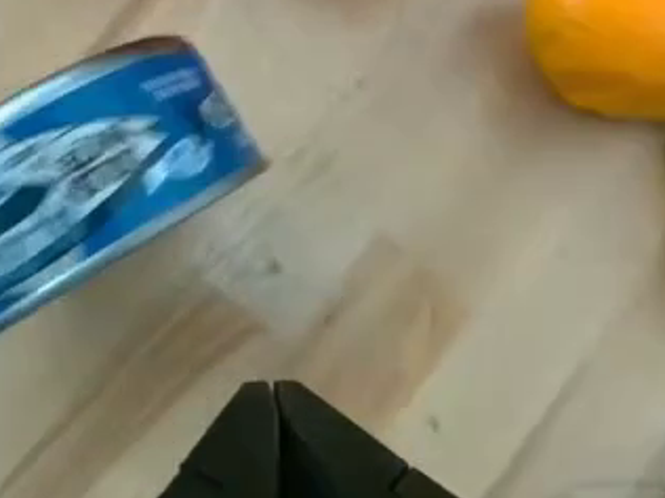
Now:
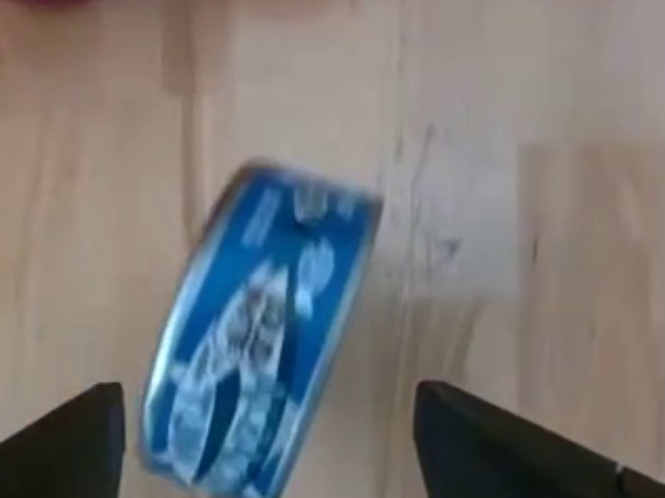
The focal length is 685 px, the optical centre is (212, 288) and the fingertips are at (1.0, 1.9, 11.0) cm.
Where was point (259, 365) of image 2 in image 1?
[74, 198]
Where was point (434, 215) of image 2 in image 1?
[281, 231]
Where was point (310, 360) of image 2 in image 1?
[124, 227]
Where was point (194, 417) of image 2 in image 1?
out of view
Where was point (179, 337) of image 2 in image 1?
[20, 117]
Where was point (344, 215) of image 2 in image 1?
[236, 142]
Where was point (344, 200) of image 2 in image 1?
[242, 135]
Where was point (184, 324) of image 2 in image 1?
[32, 110]
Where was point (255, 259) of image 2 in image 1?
[141, 109]
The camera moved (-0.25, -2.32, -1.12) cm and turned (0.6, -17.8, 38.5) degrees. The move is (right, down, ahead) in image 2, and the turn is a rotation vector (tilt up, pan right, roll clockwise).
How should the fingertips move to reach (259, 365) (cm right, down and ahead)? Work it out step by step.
Match in image 1: (74, 198)
Lens distortion: small
Corrected for the turn = (74, 198) rotated by (-0.6, 17.8, -38.5) degrees = (250, 241)
Shift in y = 241 - 365 = -124 px
Pixels from centre = 241 - 288 = -47 px
Depth = (focal length * move down - pixels from centre * move ahead) / shift = (685 * (-2.32) - (-47) * (-1.12)) / (-124) = (-1589.2 - 52.64) / (-124) = -1641.84 / (-124) = 13.2 cm
Right of the camera = (x - centre x) * depth / focal length = (259 - 212) * 13.2 / 685 = 0.9 cm
Down from the camera = (y - centre y) * depth / focal length = (365 - 288) * 13.2 / 685 = 1.5 cm
Offset = (right, down, depth) - fingertips = (0.9, 1.5, 13.2) - (1.0, 1.9, 11.0) = (-0.1, -0.4, 2.2) cm
Between the fingers? no
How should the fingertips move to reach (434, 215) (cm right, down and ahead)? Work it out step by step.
Match in image 1: (281, 231)
Lens distortion: small
Corrected for the turn = (281, 231) rotated by (-0.6, 17.8, -38.5) degrees = (439, 129)
Shift in y = 129 - 215 = -86 px
Pixels from centre = 129 - 288 = -159 px
Depth = (focal length * move down - pixels from centre * move ahead) / shift = (685 * (-2.32) - (-159) * (-1.12)) / (-86) = (-1589.2 - 178.08) / (-86) = -1767.28 / (-86) = 20.5 cm
Right of the camera = (x - centre x) * depth / focal length = (434 - 212) * 20.5 / 685 = 6.6 cm
Down from the camera = (y - centre y) * depth / focal length = (215 - 288) * 20.5 / 685 = -2.2 cm
Offset = (right, down, depth) - fingertips = (6.6, -2.2, 20.5) - (1.0, 1.9, 11.0) = (5.6, -4.1, 9.5) cm
Between the fingers? no
